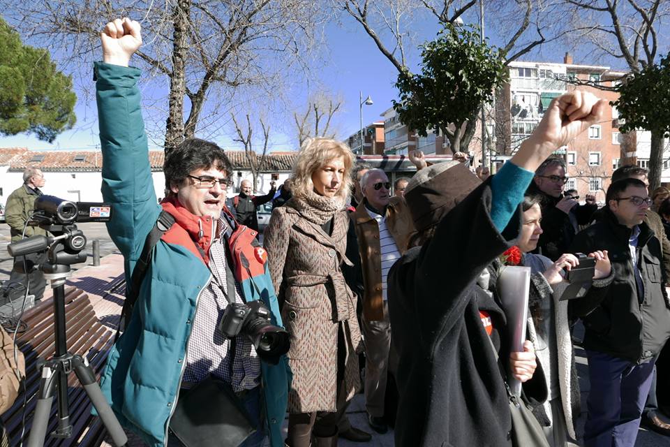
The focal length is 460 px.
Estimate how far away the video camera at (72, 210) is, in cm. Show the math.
Opposite edges: (33, 210), (111, 210)
True size ~ 29.0 cm
Apparent size = 111 - 33 = 78 px
Depth = focal length * true size / apparent size = 460 * 29.0 / 78 = 171.0 cm
